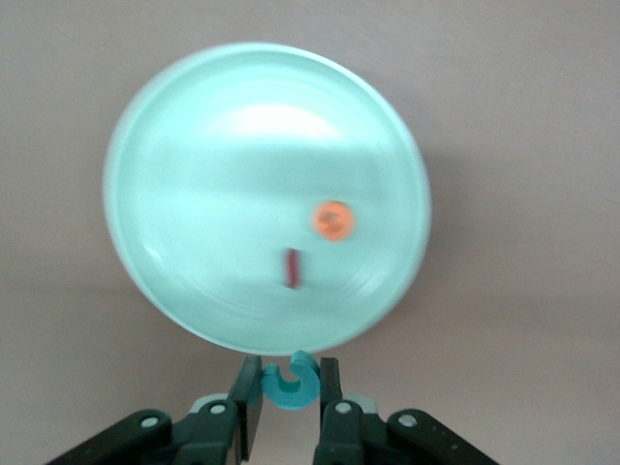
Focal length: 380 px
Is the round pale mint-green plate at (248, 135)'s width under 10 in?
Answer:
Yep.
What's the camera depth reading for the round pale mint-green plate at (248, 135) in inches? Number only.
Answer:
9.2
